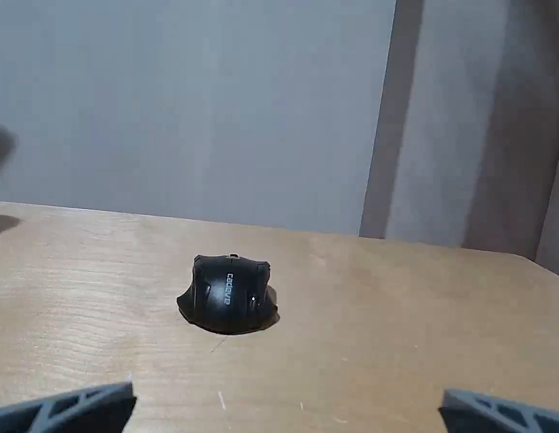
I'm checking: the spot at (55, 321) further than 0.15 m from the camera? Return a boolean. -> true
